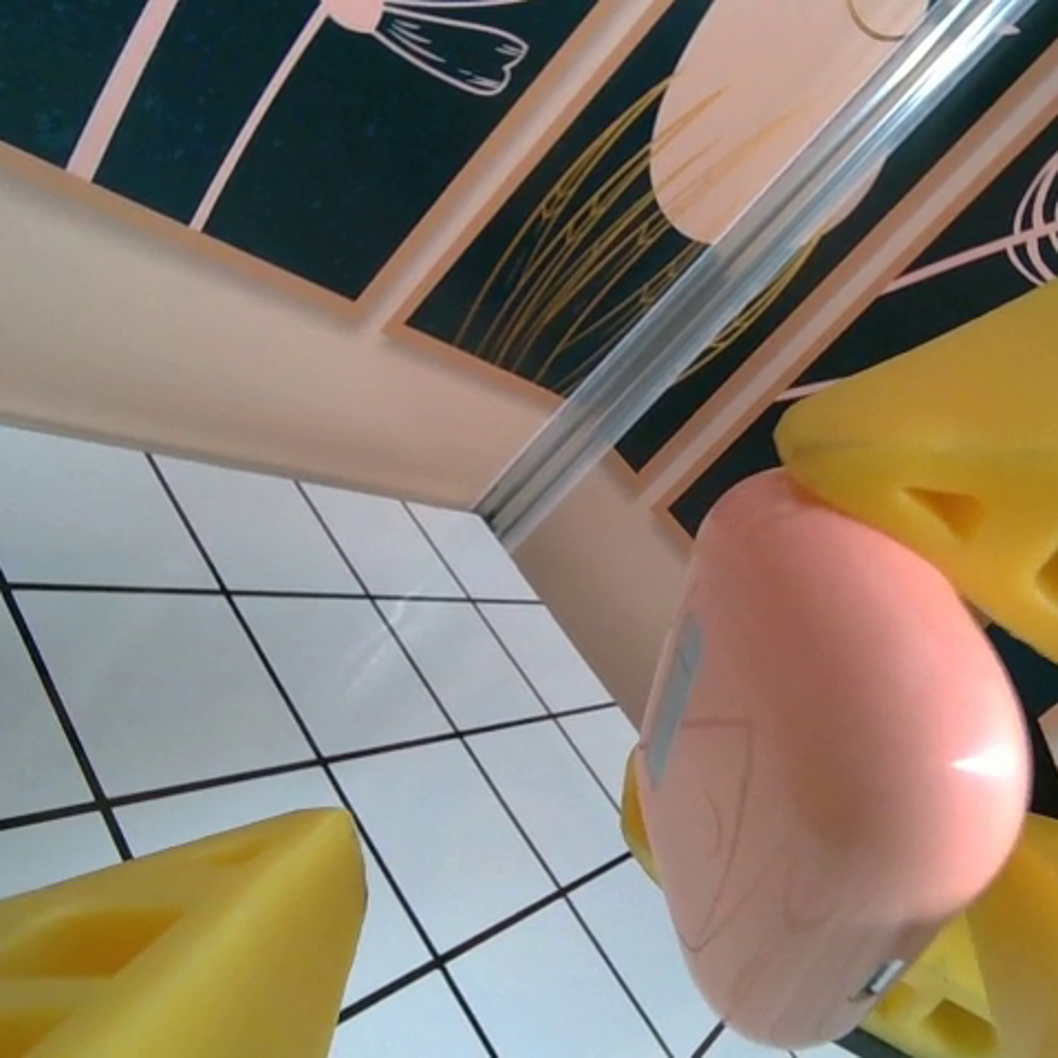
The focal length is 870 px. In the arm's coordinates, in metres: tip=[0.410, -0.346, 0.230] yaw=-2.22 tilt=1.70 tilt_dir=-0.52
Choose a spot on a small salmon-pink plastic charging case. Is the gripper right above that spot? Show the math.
Small salmon-pink plastic charging case: at (836, 743)
Going straight down, the gripper lands at: (665, 851)
Error right in the image ~ -0.007 m, ignoring height (the point only appears right of the landing spot because of the viewpoint)
Error up in the image ~ -0.019 m, ignoring height (the point only appears above the landing spot because of the viewpoint)
Image right, in the arm's axes = (cos(yaw), sin(yaw)) = (cos(-2.22), sin(-2.22)) = (-0.605, -0.797)
Image up, in the arm's axes = (-sin(yaw), cos(yaw)) = (0.797, -0.605)
Move = error right * image right + error up * image up = -0.007 * (-0.605, -0.797) + (-0.019) * (0.797, -0.605) = (-0.011, 0.017) m
Goal = tip + move = (0.410, -0.346) + (-0.011, 0.017) = (0.399, -0.329) m
Distance to move = sqrt((-0.011)**2 + 0.017**2) = 0.02025 m
Lined up (within 0.02 m)? 0.02025 >= 0.02, so no
